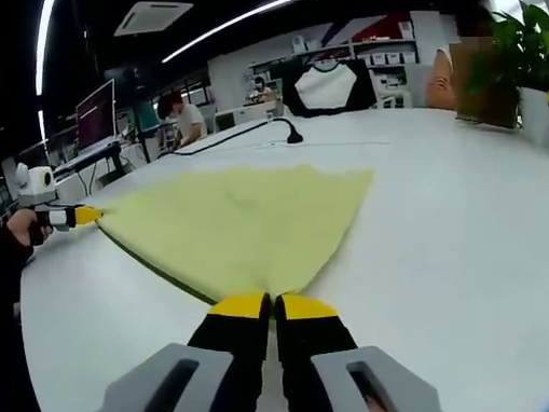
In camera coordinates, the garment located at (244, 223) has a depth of 209 millimetres.
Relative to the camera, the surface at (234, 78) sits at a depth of 5488 millimetres.
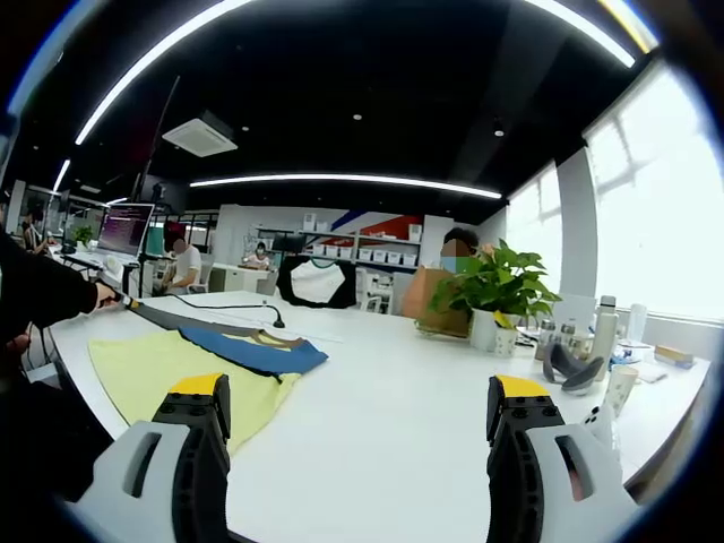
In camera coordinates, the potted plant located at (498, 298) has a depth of 622 millimetres.
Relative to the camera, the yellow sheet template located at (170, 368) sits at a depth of 273 millimetres.
